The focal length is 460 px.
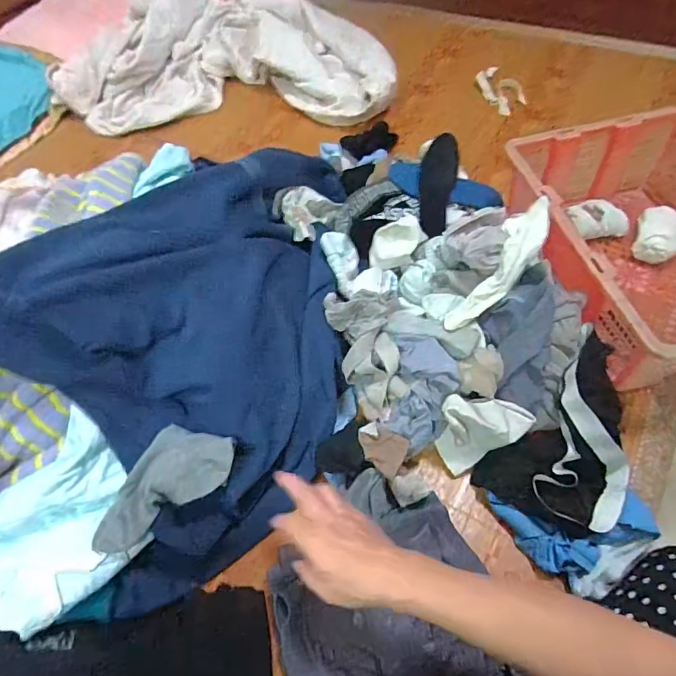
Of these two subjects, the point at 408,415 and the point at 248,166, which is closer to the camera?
the point at 408,415

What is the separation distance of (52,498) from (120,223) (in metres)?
0.334

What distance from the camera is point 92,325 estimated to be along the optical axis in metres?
0.532

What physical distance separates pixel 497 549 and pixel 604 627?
286mm

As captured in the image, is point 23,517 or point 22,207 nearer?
point 23,517

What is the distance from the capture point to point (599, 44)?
1161 millimetres

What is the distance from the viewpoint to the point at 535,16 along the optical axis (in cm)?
129.0

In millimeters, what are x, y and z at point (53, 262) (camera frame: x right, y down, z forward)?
(-322, -85, 524)

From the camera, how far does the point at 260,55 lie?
1.224m

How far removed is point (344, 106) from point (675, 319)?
32.41 inches

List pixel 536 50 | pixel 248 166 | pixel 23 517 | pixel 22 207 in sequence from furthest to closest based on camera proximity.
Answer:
1. pixel 536 50
2. pixel 248 166
3. pixel 22 207
4. pixel 23 517

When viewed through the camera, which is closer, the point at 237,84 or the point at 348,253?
the point at 348,253

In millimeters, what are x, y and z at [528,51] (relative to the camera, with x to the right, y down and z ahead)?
(513, -770, 1242)

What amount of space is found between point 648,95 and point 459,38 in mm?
523

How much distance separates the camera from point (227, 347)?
1.956 feet

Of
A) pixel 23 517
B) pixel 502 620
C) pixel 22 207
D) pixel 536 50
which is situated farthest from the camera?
pixel 536 50

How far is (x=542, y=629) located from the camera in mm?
341

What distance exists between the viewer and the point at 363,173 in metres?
0.934

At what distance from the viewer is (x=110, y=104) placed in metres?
1.147

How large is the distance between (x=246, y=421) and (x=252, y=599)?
0.726ft

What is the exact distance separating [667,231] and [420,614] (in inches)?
29.67

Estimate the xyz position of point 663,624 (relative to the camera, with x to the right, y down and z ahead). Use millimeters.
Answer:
(344, 303, 489)

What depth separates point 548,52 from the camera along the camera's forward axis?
1.224 meters
